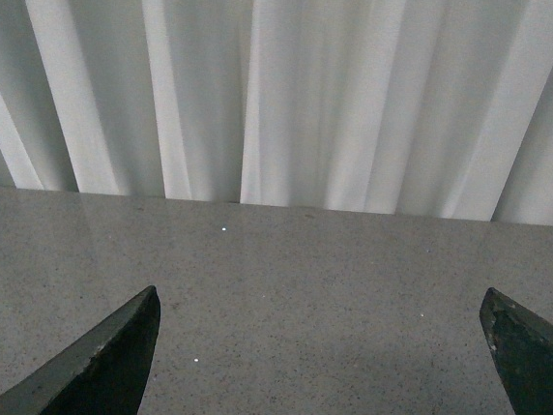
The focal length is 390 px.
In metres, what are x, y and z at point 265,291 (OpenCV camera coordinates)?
(-0.014, 0.107, 0.487)

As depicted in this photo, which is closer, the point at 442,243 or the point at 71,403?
the point at 71,403

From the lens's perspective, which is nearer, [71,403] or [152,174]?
[71,403]

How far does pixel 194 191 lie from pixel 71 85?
24.1 centimetres

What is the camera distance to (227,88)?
23.86 inches

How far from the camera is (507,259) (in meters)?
0.562

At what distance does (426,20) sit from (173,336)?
0.497 metres

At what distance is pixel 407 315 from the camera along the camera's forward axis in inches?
18.05

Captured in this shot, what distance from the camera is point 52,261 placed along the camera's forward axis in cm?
52.8

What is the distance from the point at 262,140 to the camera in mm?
601

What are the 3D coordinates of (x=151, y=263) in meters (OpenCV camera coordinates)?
(-0.172, 0.077, 0.531)

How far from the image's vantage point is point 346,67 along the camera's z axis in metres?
0.557

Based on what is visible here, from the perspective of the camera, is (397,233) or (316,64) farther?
(397,233)

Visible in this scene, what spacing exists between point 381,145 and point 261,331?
0.337 m

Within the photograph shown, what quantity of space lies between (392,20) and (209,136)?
314mm

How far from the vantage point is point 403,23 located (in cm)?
50.0

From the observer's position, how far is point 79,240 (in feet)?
1.885

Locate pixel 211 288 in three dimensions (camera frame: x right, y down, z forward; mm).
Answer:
(-83, 103, 489)

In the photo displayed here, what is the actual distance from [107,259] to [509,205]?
0.658m

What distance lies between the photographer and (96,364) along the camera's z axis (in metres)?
0.070

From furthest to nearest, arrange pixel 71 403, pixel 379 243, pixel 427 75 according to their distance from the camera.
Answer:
pixel 379 243
pixel 427 75
pixel 71 403

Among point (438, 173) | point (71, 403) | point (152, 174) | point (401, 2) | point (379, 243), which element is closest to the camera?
point (71, 403)

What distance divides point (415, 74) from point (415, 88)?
0.063 ft
